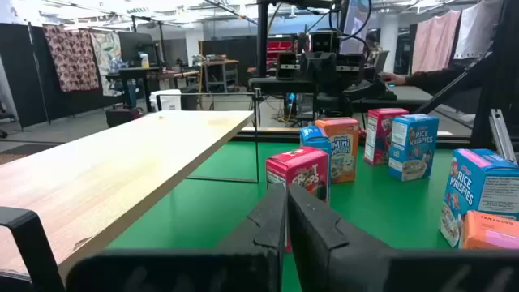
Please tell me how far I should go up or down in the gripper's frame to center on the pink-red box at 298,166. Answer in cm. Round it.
down 7
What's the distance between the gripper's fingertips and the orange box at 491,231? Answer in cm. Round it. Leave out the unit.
17
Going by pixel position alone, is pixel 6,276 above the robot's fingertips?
no
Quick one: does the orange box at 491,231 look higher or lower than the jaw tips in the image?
lower
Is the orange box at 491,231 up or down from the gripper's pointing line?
down
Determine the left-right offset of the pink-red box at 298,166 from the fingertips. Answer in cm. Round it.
right 3
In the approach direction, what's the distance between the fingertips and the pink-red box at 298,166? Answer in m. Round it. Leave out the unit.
0.19
